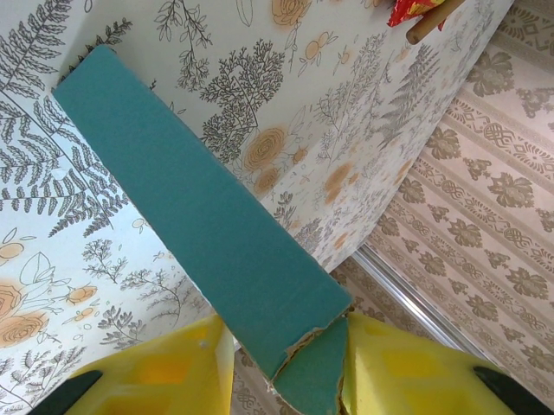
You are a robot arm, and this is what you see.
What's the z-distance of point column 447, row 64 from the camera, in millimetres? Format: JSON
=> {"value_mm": 402}
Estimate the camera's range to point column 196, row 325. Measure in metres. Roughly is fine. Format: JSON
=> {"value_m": 0.08}
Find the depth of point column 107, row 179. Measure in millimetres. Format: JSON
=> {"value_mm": 174}
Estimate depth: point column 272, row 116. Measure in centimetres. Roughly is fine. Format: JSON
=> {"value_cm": 23}
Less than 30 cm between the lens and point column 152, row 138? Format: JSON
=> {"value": true}
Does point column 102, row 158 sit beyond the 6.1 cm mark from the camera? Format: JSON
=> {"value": true}
